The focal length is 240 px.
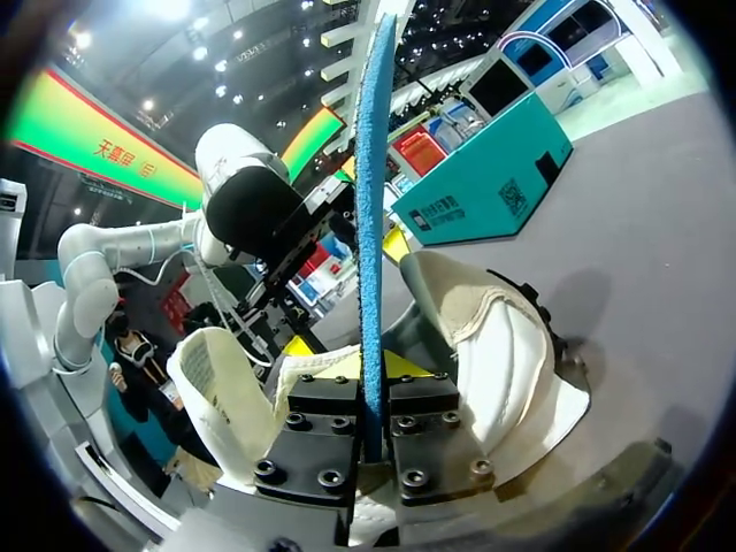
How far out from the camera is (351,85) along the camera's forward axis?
19.988ft

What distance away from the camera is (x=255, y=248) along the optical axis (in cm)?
18.9

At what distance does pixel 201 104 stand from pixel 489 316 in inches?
252.23

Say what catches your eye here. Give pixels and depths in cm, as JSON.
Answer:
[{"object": "insole", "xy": [370, 173], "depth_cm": 6.8}]

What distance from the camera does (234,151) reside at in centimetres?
22.4

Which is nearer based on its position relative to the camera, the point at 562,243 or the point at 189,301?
the point at 562,243

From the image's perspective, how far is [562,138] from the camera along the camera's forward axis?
1.056 feet

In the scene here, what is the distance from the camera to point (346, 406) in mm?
73

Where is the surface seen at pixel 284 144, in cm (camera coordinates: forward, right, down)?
(661.1, -277.4, -376.9)

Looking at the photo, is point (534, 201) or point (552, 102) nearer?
point (534, 201)

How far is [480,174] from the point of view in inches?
11.19

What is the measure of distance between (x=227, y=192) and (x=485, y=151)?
310mm

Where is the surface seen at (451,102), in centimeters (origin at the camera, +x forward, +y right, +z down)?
(665.8, 264.5, -550.1)

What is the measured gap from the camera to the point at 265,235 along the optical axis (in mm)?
187

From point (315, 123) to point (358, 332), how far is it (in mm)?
7827

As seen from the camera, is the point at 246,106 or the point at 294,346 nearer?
the point at 294,346

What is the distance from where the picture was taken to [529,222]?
0.290 meters

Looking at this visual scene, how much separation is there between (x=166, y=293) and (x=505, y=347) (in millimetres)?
6520
